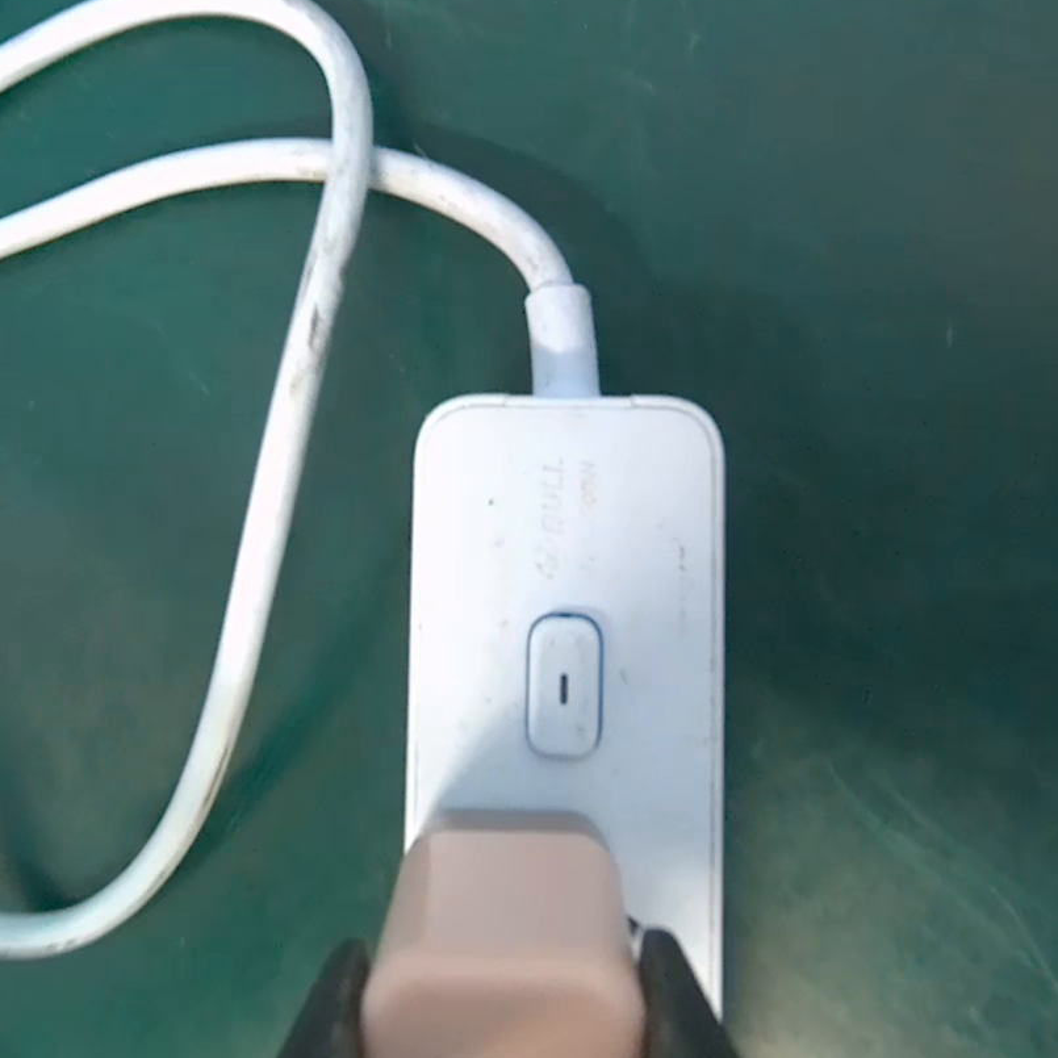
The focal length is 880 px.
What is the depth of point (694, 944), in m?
0.11
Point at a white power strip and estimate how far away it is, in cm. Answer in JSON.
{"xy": [567, 496], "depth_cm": 11.2}
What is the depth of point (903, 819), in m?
0.14
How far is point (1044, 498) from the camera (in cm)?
13.4
